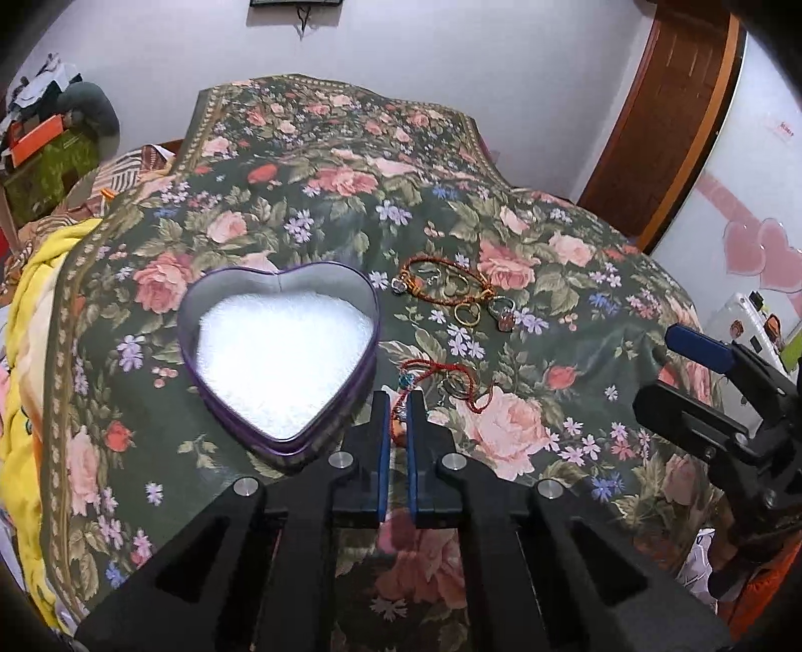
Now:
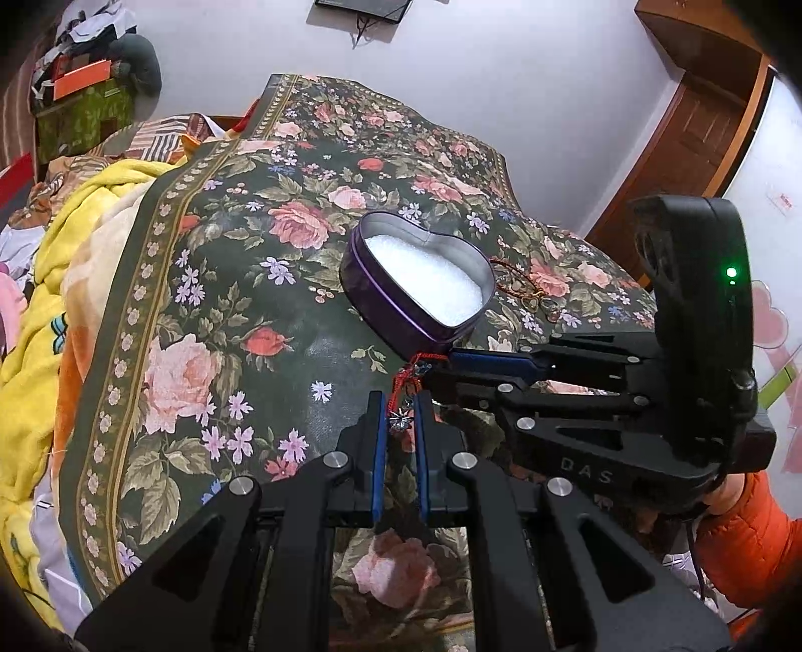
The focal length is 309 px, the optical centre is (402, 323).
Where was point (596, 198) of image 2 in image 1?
[589, 148]
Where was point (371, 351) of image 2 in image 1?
[200, 442]
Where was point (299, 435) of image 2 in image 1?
[144, 534]
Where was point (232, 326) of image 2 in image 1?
[102, 418]
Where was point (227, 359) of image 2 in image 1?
[100, 453]
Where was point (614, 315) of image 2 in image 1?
[597, 306]
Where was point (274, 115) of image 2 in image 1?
[204, 133]
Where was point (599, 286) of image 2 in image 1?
[577, 264]
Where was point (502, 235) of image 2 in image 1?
[433, 221]
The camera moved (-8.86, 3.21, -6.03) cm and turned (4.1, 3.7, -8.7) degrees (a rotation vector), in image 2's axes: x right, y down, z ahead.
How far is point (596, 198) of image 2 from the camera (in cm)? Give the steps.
Same point in image 1: (589, 148)
Lens distortion: too large to triangulate
Depth by eye ≈ 190.4 cm
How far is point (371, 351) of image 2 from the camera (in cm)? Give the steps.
Same point in image 1: (200, 442)
Lens distortion: too large to triangulate
Depth by eye ≈ 15.9 cm
